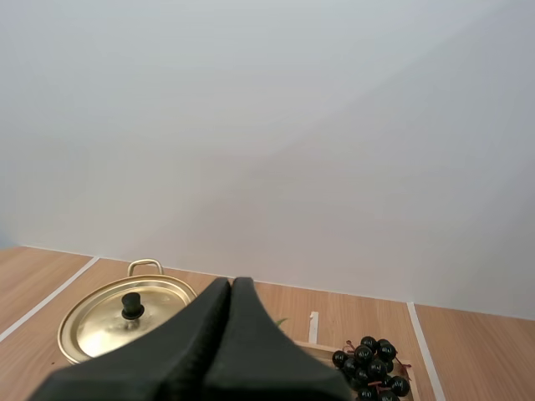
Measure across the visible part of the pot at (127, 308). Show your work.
Real size ≈ 16.1 cm
Edge pixels: (64, 353), (169, 276)
Apparent size = sqrt((169 - 64)^2 + (353 - 276)^2) = 130 px
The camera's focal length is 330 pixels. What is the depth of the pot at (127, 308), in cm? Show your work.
Depth = focal length * real size / apparent size = 330 * 16.1 / 130 = 40.9 cm
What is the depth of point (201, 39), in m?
0.451
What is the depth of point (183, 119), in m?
0.506
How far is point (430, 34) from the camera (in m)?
0.403
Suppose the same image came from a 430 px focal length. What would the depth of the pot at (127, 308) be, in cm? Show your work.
Depth = focal length * real size / apparent size = 430 * 16.1 / 130 = 53.3 cm
